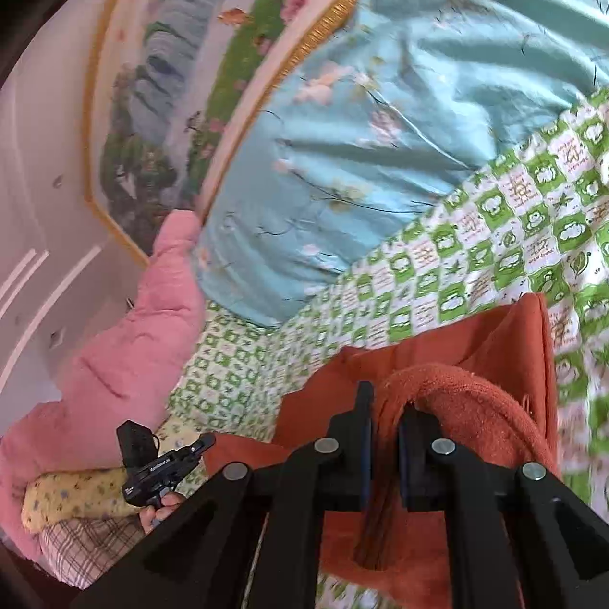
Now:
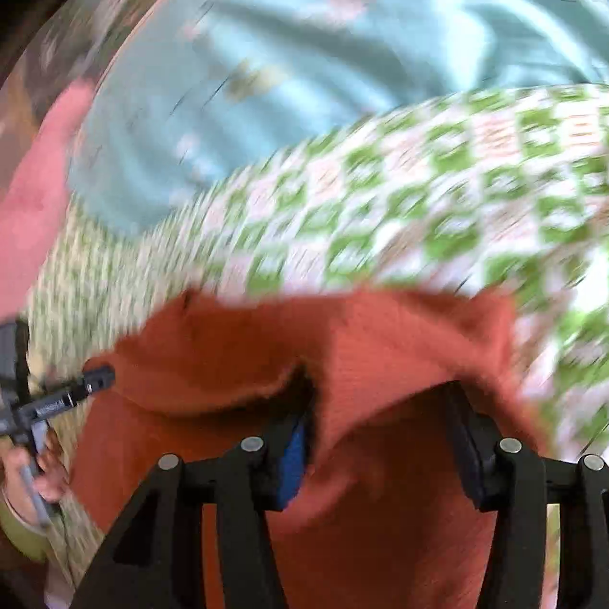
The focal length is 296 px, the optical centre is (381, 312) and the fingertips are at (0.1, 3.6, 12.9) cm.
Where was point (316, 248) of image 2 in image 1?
[430, 300]
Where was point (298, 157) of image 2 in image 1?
[399, 243]
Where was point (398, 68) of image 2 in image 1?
[443, 159]
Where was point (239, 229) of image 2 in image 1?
[372, 301]
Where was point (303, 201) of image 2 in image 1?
[412, 272]
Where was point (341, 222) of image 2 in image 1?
[441, 280]
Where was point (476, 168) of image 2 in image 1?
[516, 215]
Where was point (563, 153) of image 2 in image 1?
[566, 179]
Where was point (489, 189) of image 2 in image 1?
[527, 227]
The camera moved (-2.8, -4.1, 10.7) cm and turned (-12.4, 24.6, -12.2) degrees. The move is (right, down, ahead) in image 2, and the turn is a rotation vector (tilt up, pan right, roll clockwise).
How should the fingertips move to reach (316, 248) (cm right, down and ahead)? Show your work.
Same point in image 1: (430, 300)
Lens distortion: too large to triangulate
Depth ≈ 23.7 cm
Right of the camera ≈ -5.3 cm
Down from the camera ≈ -5.3 cm
Offset = (right, down, depth) − fingertips = (-5.3, -5.3, 23.7) − (0.1, 3.6, 12.9) = (-5.4, -8.9, 10.8) cm
Would closing now pinch that exact spot? no
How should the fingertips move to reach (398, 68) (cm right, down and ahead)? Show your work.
Same point in image 1: (443, 159)
Lens distortion: too large to triangulate
Depth ≈ 20.0 cm
Right of the camera ≈ 1.6 cm
Down from the camera ≈ -22.2 cm
Offset = (right, down, depth) − fingertips = (1.6, -22.2, 20.0) − (0.1, 3.6, 12.9) = (1.5, -25.8, 7.1) cm
Would closing now pinch that exact spot? no
